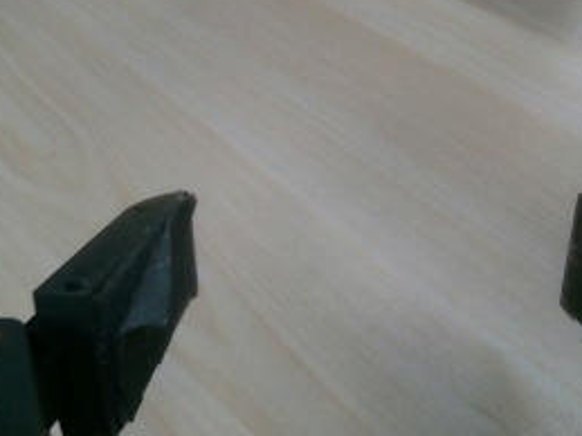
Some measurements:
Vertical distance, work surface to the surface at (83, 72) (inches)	0.0
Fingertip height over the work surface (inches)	1.6
